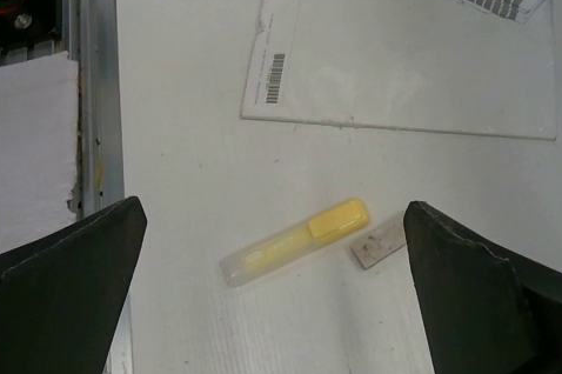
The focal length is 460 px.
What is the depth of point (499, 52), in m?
0.389
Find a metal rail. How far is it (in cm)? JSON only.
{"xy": [95, 48], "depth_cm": 46.7}
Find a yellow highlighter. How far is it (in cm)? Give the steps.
Position in the image: (295, 241)
Opposite edges: (224, 274), (367, 209)
Size in pixels = sqrt((367 - 224)**2 + (274 - 209)**2) = 157 px
Actual size ~ 12.1 cm
Distance = focal length * actual size / size in pixels = 460 * 12.1 / 157 = 35.5 cm
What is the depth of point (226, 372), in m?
0.329
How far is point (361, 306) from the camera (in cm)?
33.3
